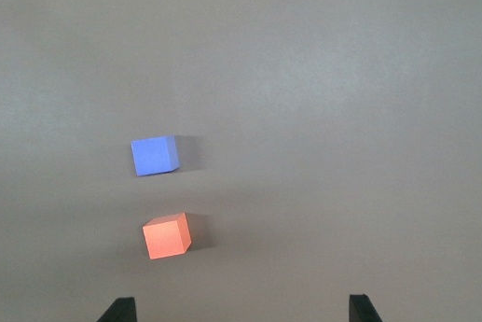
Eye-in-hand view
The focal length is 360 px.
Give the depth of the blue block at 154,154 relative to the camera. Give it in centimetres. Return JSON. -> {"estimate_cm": 60.6}
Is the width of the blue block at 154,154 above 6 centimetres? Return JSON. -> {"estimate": true}
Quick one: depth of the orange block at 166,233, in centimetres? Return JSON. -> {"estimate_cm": 62.6}
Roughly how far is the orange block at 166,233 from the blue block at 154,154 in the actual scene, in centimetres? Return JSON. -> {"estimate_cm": 13.9}
